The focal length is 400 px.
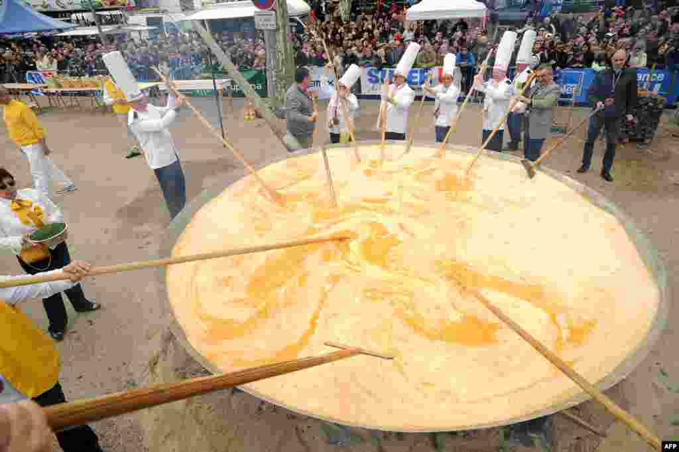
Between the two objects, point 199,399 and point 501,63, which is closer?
point 199,399

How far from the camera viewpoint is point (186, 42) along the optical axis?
14.9 metres

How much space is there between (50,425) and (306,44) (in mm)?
13443

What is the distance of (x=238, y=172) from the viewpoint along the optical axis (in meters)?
3.83

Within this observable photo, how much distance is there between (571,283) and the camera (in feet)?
8.05

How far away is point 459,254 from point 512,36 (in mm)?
3343

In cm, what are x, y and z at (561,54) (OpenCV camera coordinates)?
(540, -415, 962)

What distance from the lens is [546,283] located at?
2.46 metres

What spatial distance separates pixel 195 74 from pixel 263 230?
489 inches

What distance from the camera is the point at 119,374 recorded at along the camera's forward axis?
10.7ft

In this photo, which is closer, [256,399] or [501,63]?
[256,399]

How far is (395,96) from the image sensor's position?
5312 millimetres

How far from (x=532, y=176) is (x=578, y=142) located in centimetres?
496

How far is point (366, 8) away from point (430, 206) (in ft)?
52.3

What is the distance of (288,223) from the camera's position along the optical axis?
3.14 meters

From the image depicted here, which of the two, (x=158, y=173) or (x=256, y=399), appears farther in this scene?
(x=158, y=173)

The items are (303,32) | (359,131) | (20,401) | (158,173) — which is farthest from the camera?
(303,32)

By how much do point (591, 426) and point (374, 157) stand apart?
9.36 feet

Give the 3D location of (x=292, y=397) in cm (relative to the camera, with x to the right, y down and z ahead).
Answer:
(-23, 82, 191)

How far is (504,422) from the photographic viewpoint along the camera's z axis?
1.72 meters

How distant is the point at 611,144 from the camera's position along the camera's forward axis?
583 centimetres

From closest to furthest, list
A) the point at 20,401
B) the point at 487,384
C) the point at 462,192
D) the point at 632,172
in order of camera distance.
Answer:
the point at 20,401, the point at 487,384, the point at 462,192, the point at 632,172

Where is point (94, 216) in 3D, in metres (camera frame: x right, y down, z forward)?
(-3.58, -0.14, 5.79)
